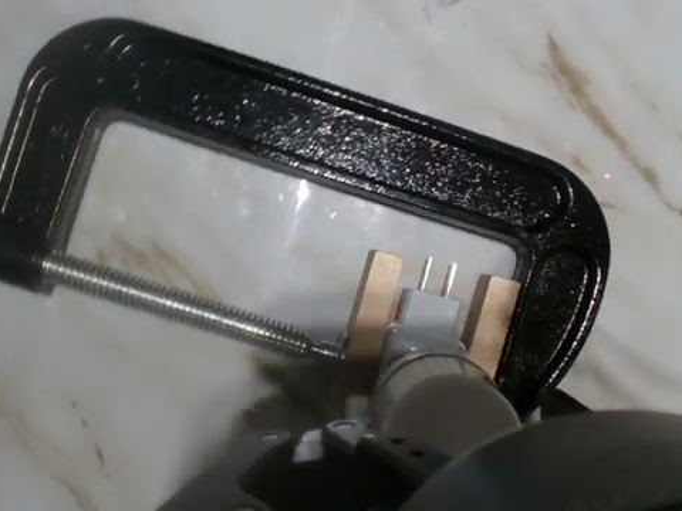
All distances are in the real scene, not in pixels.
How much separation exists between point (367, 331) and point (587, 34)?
188 mm

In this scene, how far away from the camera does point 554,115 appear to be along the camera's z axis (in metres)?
0.327

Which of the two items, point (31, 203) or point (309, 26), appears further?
point (309, 26)

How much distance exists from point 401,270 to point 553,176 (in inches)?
3.43

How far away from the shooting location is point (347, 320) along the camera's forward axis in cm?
32.5

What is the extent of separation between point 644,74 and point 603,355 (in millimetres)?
145

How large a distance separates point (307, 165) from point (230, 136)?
0.127 ft

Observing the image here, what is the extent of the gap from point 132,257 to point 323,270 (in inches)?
3.73

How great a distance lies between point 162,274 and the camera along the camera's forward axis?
32.1 centimetres

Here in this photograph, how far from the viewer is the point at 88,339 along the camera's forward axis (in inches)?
12.61

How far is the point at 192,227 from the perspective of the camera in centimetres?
32.1

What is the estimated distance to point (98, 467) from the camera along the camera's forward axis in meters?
0.322

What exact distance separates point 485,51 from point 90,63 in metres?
0.192

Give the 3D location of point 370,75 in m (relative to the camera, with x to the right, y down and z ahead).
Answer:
(0.015, -0.090, 0.323)

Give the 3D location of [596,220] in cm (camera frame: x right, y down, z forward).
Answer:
(12.4, -1.7, 31.4)

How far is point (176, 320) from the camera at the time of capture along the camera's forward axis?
1.007 ft

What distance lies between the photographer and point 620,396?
330mm

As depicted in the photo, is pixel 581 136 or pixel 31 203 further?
pixel 581 136

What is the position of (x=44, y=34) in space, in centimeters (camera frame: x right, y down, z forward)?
(-14.5, -10.8, 31.7)

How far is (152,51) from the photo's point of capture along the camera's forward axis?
30.5cm
